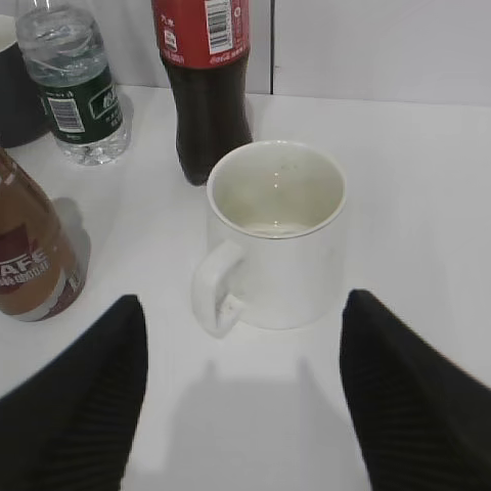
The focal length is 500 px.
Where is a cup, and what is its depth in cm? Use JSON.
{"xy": [270, 273], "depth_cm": 26.8}
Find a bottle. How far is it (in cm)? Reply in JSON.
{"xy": [4, 227], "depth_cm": 26.1}
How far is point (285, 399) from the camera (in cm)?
28.1
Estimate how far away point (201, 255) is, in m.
0.348
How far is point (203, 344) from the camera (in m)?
0.304
